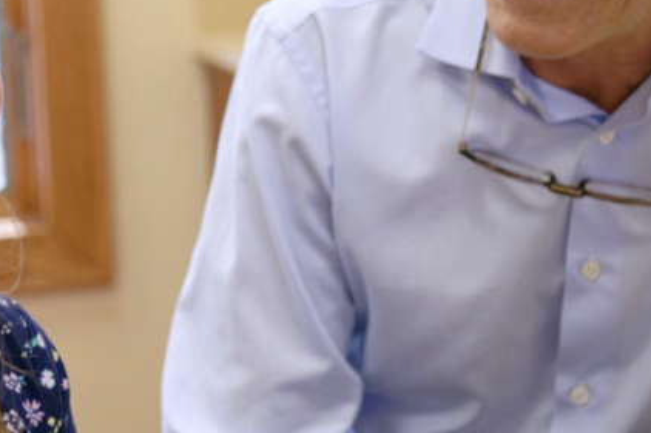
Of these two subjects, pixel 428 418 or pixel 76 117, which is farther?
pixel 76 117

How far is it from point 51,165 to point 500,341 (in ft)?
4.79

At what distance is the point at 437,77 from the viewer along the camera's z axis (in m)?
1.43

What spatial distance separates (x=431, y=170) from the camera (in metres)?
1.41

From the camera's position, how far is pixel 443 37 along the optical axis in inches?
56.6

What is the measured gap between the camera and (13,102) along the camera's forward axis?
9.00 ft

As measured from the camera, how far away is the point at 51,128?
2.71m

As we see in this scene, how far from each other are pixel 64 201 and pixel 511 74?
4.87 ft

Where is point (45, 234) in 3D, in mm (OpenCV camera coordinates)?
(-501, 34, 2748)

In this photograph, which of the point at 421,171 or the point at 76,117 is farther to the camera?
the point at 76,117

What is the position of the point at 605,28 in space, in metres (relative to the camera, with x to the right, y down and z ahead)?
(0.25, -0.17, 1.37)

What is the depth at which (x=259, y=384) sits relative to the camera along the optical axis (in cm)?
137

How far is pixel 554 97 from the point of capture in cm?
142

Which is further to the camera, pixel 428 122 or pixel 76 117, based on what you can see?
pixel 76 117

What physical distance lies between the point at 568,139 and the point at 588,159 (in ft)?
0.08

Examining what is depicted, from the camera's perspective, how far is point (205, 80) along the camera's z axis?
2774mm

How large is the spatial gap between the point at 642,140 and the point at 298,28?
331mm

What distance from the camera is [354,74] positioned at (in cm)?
143

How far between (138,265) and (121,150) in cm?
22

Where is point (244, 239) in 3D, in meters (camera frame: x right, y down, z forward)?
(-0.07, 0.02, 1.40)

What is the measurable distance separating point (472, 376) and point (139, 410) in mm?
1494
